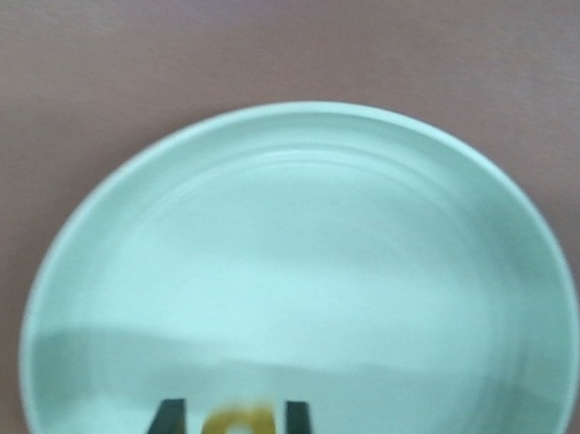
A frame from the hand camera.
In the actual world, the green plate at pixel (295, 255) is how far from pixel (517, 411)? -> 10.6 cm
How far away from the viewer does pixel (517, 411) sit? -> 20.1 cm
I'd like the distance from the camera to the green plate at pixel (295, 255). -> 19.4 cm
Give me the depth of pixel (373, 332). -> 20.3 cm
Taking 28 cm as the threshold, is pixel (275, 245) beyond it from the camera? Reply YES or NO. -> NO
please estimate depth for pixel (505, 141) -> 19.6 cm
